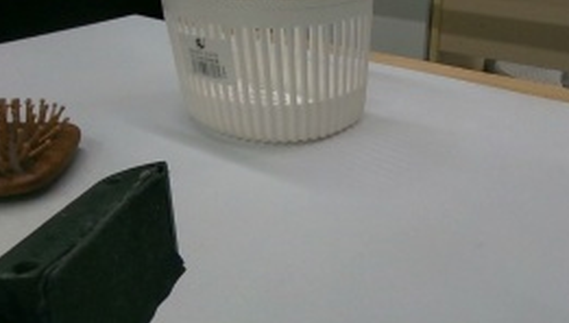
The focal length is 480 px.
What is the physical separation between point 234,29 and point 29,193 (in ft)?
0.504

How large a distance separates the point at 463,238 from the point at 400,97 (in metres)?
0.193

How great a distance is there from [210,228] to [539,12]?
134.2cm

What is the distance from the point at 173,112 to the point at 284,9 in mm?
152

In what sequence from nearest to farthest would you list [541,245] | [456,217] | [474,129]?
1. [541,245]
2. [456,217]
3. [474,129]

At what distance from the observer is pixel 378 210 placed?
0.844 ft

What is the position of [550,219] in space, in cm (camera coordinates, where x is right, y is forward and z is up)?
(14.2, 23.8, -3.1)

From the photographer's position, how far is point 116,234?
7.5 cm

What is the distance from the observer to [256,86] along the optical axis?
30.9 cm

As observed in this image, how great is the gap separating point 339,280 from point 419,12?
142.6 cm

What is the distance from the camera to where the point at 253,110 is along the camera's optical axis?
31.9cm

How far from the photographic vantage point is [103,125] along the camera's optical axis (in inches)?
14.90

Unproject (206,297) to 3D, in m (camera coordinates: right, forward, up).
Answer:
(-0.033, 0.211, -0.059)

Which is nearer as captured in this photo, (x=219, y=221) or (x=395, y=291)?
(x=395, y=291)

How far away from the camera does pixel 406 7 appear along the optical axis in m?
1.494

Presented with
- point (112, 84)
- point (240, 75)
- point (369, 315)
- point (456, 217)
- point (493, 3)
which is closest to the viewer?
point (369, 315)

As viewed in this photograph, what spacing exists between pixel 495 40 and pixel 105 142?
4.370 feet

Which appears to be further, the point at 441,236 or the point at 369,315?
the point at 441,236

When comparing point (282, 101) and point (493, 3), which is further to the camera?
point (493, 3)

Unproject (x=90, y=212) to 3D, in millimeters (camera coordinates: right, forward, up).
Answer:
(-29, 76, -8)

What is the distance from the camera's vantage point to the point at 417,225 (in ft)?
0.797

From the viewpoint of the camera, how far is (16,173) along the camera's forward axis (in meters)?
0.287

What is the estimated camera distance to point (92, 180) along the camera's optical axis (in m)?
0.307
